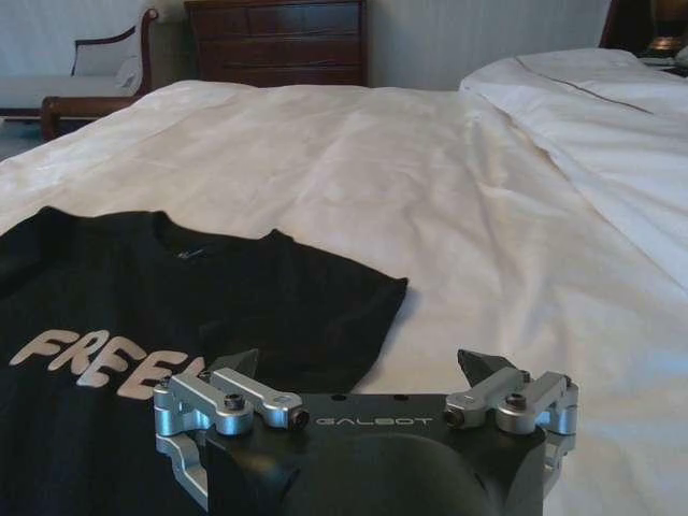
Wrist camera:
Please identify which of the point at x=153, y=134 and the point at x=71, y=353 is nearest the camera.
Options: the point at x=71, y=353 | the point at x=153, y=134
the point at x=71, y=353

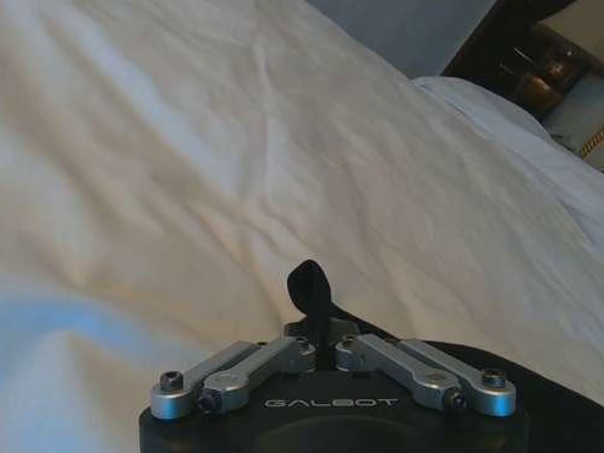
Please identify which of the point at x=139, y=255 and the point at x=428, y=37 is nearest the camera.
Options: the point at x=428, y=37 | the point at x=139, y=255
the point at x=139, y=255

